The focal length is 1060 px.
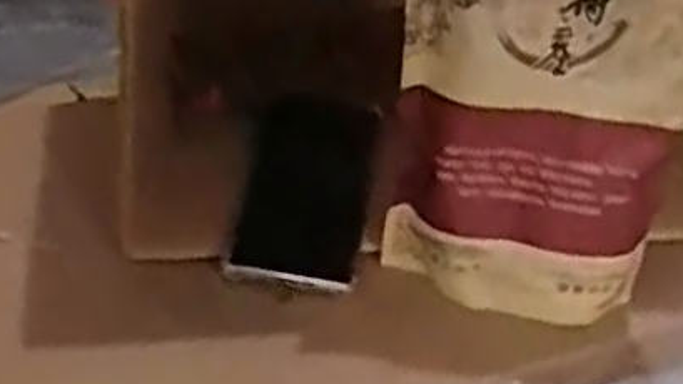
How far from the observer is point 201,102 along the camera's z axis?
2.329 feet

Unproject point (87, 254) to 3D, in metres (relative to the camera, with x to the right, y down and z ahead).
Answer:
(-0.151, 0.037, 0.631)

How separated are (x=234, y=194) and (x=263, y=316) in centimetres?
15.8

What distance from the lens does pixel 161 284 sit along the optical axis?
0.63 metres

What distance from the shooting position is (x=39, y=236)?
64.5cm

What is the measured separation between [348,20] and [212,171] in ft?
0.60

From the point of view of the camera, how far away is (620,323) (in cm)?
63.7

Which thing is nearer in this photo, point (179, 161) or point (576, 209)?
point (576, 209)

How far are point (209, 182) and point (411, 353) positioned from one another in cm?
20.6

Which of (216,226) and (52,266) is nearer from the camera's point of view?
(52,266)

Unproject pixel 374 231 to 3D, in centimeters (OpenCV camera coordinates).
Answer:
(2.1, 2.4, 66.3)

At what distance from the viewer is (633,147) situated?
581 mm

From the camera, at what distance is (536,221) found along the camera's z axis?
0.61 m

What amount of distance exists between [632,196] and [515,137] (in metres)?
0.08

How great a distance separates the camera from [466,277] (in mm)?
623

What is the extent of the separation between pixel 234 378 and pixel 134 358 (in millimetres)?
56

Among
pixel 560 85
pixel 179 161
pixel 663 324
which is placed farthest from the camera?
pixel 179 161

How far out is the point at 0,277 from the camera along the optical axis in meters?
0.67

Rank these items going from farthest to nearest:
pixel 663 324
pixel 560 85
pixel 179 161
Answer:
pixel 179 161, pixel 663 324, pixel 560 85

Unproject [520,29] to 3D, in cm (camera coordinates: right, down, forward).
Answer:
(9.4, -8.6, 55.6)

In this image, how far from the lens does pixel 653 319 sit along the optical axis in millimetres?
637

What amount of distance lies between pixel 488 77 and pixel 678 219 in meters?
0.18
